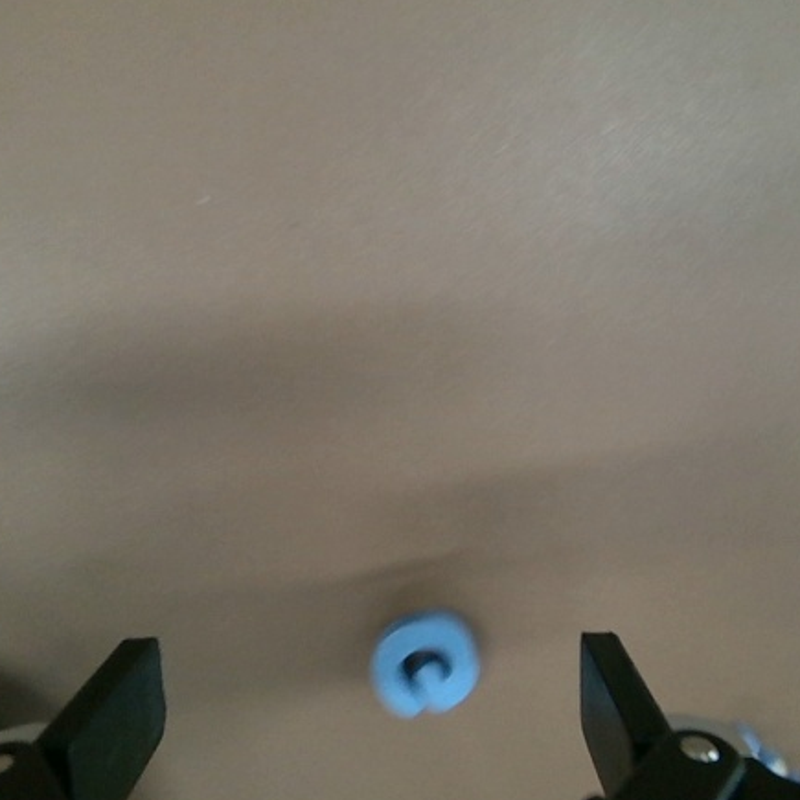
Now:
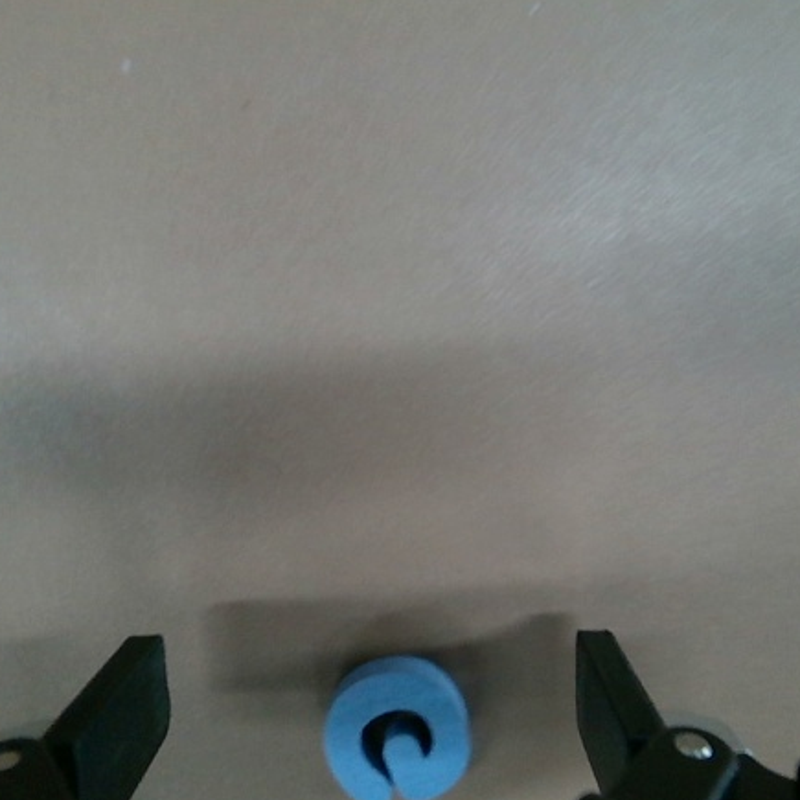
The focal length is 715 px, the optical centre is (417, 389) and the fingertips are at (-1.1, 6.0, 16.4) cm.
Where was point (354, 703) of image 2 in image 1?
[392, 647]
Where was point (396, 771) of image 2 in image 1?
[424, 691]
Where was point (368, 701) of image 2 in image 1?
[403, 645]
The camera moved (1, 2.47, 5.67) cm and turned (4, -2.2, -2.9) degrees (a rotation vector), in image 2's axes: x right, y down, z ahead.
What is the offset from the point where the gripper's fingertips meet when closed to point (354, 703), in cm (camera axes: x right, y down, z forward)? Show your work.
In image 1: (392, 647)
Lens distortion: small
With the camera's turn undone = (392, 647) rotated by (-4, 2.2, 2.9) degrees = (404, 704)
Parallax in x = 404 − 354 = 50 px
Pixels from centre = 404 − 417 = -13 px
Depth = (focal length × move right − pixels from centre × move ahead) / parallax = (715 × 1 − (-13) × 5.67) / 50 = (715 − (-73.71)) / 50 = 788.71 / 50 = 15.8 cm
Right of the camera = (x − centre x) × depth / focal length = (354 − 417) × 15.8 / 715 = -1.4 cm
Down from the camera = (y − centre y) × depth / focal length = (703 − 389) × 15.8 / 715 = 6.9 cm
From the fingertips = (right, down, depth) − fingertips = (-1.4, 6.9, 15.8) − (-1.1, 6.0, 16.4) = (-0.3, 0.9, -0.6) cm
Would the fingertips close on that exact spot? yes
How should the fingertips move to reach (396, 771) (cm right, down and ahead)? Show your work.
In image 1: (424, 691)
Lens distortion: small
With the camera's turn undone = (424, 691) rotated by (-4, 2.2, 2.9) degrees = (435, 753)
Parallax in x = 435 − 396 = 39 px
Pixels from centre = 435 − 417 = 18 px
Depth = (focal length × move right − pixels from centre × move ahead) / parallax = (715 × 1 − 18 × 5.67) / 39 = (715 − 102.06) / 39 = 612.94 / 39 = 15.7 cm
Right of the camera = (x − centre x) × depth / focal length = (396 − 417) × 15.7 / 715 = -0.5 cm
Down from the camera = (y − centre y) × depth / focal length = (771 − 389) × 15.7 / 715 = 8.4 cm
From the fingertips = (right, down, depth) − fingertips = (-0.5, 8.4, 15.7) − (-1.1, 6.0, 16.4) = (0.6, 2.4, -0.7) cm
Would the fingertips close on that exact spot? no
